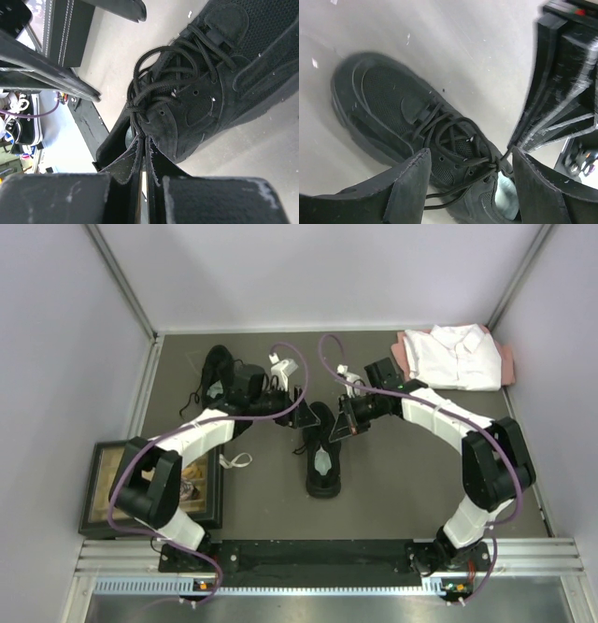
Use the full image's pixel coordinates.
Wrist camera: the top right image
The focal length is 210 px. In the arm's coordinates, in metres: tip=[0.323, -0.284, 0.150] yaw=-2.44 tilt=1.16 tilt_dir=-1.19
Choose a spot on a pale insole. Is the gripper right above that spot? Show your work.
Pale insole: at (506, 192)
Where the gripper would land: (443, 154)
Gap right in the image ~ 0.124 m
Gap up in the image ~ -0.047 m
Image right, in the arm's axes = (cos(yaw), sin(yaw)) = (cos(-2.44), sin(-2.44)) = (-0.764, -0.645)
Image up, in the arm's axes = (-sin(yaw), cos(yaw)) = (0.645, -0.764)
Move = gap right * image right + gap up * image up = 0.124 * (-0.764, -0.645) + (-0.047) * (0.645, -0.764) = (-0.125, -0.044) m
New position = tip + move = (0.323, -0.284) + (-0.125, -0.044) = (0.198, -0.328) m
Distance to move = sqrt((-0.125)**2 + (-0.044)**2) = 0.133 m
Lined up (within 0.02 m)? 0.133 >= 0.02, so no
